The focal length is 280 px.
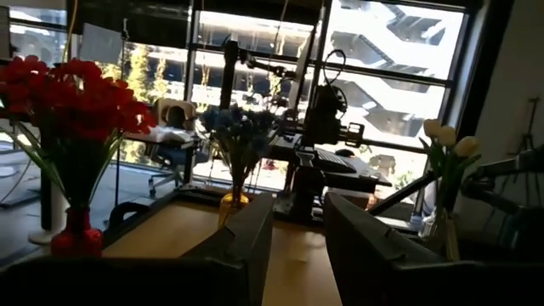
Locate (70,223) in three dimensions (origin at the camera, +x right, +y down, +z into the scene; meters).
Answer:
(-0.287, 0.096, 0.381)

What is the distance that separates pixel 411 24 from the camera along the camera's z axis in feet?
10.33

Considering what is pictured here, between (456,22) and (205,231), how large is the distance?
12.234ft

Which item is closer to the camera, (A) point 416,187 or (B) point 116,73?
(A) point 416,187

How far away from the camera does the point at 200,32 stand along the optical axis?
334.0 centimetres

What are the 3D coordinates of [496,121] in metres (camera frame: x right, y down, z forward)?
(2.396, -0.365, 2.933)

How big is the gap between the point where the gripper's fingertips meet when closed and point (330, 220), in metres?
0.01

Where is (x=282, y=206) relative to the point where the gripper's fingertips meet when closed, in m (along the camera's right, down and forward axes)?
(0.013, 0.128, 0.685)

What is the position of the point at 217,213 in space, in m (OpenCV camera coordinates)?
(-0.153, 0.155, 0.735)

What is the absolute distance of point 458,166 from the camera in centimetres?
62.9

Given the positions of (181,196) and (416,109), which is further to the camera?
(416,109)

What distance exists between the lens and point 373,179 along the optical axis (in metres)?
1.10

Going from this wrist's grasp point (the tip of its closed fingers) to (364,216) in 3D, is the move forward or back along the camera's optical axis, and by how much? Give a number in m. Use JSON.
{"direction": "back", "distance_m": 0.029}

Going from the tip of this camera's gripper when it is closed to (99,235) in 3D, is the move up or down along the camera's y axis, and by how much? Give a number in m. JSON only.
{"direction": "down", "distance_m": 0.099}

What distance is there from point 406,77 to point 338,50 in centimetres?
88.0

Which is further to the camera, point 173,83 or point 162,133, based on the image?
point 173,83

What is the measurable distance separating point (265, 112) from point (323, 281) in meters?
0.34

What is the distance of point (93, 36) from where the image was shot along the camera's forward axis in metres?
2.92

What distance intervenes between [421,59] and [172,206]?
3.44 metres

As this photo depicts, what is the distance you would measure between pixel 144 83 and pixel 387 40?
119.13 inches

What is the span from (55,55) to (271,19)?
2.73 meters

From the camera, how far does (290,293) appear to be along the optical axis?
18.30 inches

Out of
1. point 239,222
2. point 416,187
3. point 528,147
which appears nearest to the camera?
point 239,222

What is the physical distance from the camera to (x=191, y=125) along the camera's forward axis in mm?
3317

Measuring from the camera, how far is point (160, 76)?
11.279ft

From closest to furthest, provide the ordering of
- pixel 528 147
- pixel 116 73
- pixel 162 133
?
1. pixel 162 133
2. pixel 528 147
3. pixel 116 73

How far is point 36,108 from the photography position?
1.052 ft
